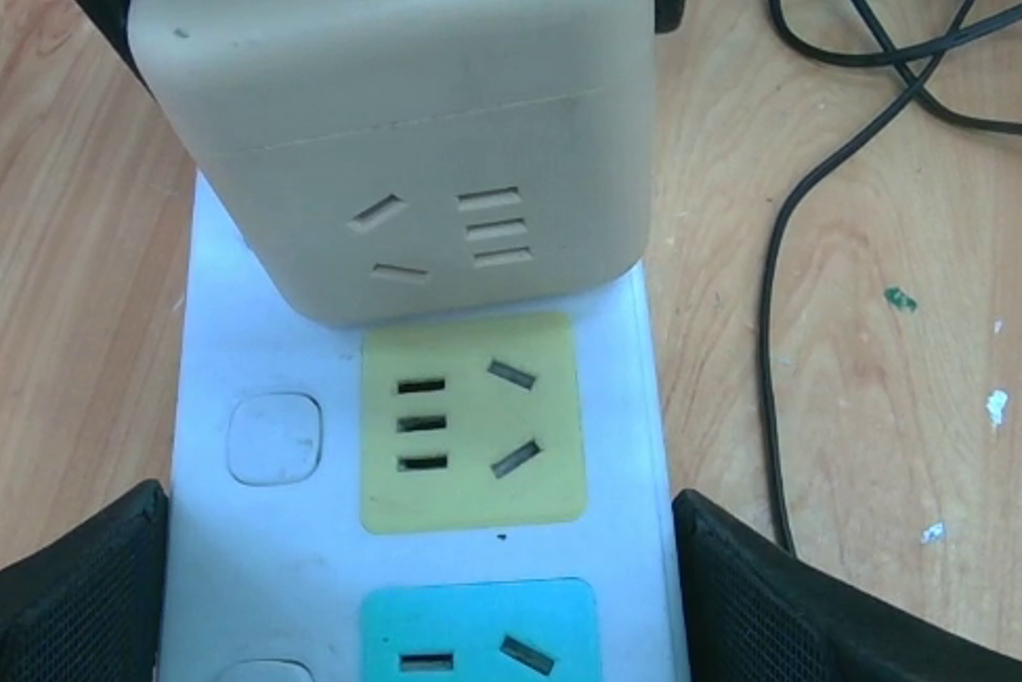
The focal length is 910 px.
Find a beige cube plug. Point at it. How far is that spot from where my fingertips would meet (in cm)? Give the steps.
Where the fingertips would meet: at (431, 502), depth ≈ 14.9 cm
Beige cube plug: at (391, 24), depth ≈ 8.8 cm
Forward = object depth − fingertip depth = 8.8 − 14.9 = -6.1 cm
Right of the fingertips ≈ -0.4 cm
Down from the fingertips ≈ -5.4 cm
Distance = √(forward² + right² + down²) = √((-6.1)² + (-0.4)² + (-5.4)²) = 8.2 cm
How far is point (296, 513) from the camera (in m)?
0.137
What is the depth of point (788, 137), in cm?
18.5
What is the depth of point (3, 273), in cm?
20.5
